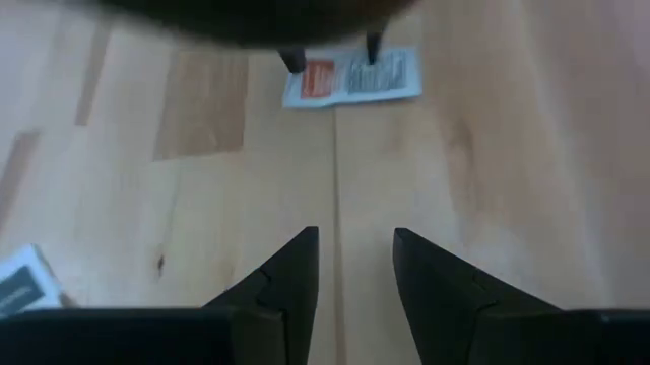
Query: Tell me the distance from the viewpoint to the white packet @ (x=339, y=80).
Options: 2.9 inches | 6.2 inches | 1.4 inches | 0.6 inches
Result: 6.2 inches
